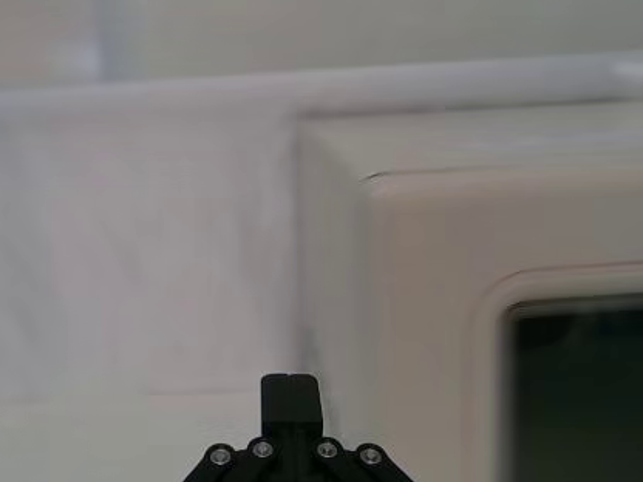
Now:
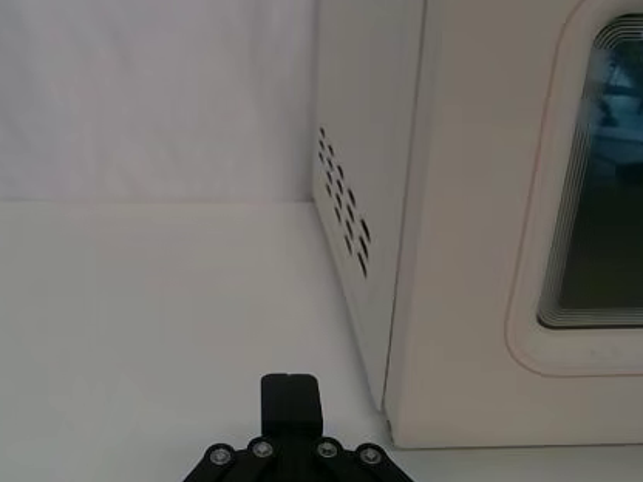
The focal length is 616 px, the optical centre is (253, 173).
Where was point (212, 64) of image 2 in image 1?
[210, 267]
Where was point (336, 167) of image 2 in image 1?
[324, 373]
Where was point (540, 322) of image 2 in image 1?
out of view
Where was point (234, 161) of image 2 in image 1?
[235, 353]
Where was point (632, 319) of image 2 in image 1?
out of view
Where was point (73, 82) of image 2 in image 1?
[86, 291]
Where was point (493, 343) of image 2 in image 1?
out of view
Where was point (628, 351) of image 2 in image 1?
out of view
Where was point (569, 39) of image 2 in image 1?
[478, 325]
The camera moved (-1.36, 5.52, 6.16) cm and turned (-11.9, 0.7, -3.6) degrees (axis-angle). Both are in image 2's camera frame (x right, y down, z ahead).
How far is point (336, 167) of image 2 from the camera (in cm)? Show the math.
Match in image 1: (324, 373)
Lens distortion: small
Corrected for the turn = (324, 373) rotated by (11.9, -0.7, 3.6) degrees = (305, 242)
Disparity in y = 242 - 167 = 75 px
Pixels from centre = 242 - 173 = 69 px
Depth = (focal length · move down - pixels from centre · move ahead) / disparity = (616 · 5.52 - 69 · 6.16) / 75 = (3400.32 - 425.04) / 75 = 2975.28 / 75 = 39.7 cm
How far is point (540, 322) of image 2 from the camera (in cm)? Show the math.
Match in image 1: out of view, so can't triangulate
Estimated depth ≈ 23.1 cm
